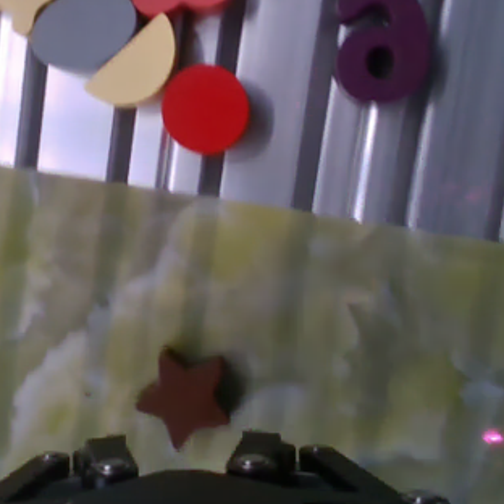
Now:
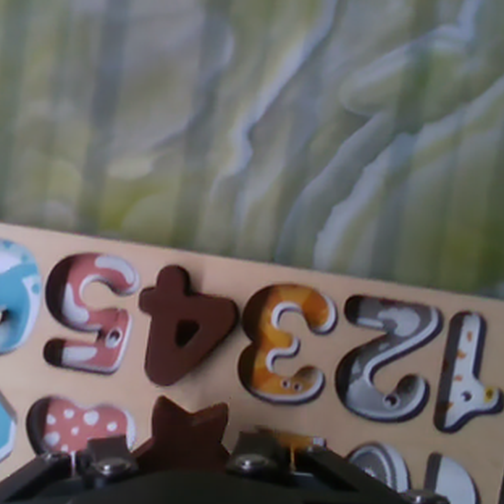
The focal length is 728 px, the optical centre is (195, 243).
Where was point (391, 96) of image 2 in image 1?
out of view
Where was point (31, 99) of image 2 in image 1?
out of view
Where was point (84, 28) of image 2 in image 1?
out of view
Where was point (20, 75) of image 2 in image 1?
out of view
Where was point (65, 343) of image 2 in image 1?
out of view
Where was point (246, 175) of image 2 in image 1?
out of view
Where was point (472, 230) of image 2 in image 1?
out of view
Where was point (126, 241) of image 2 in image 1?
out of view
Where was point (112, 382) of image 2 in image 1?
out of view
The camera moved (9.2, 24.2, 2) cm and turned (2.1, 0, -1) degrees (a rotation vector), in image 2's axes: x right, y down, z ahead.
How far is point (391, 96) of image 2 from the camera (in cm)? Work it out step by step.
In image 1: out of view, so can't triangulate
Depth ≈ 28.4 cm
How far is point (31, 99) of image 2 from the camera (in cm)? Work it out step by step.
In image 1: out of view, so can't triangulate
Depth ≈ 29.5 cm
